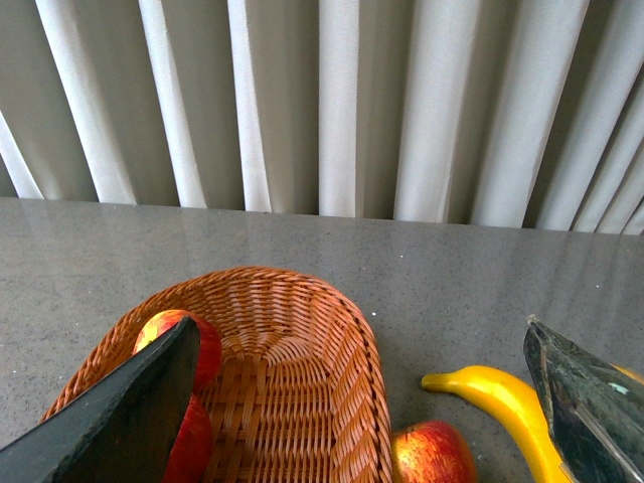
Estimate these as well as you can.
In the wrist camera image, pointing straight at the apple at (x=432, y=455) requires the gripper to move down.
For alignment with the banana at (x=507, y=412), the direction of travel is right.
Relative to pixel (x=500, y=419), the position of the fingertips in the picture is higher.
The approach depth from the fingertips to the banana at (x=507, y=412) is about 145 mm.
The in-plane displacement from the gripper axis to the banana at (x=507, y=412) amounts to 149 mm to the right and 220 mm down.
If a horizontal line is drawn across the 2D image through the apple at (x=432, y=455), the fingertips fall above it.
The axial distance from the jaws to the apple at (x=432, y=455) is 77 mm.
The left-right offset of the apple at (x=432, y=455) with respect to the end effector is 62 mm to the right.
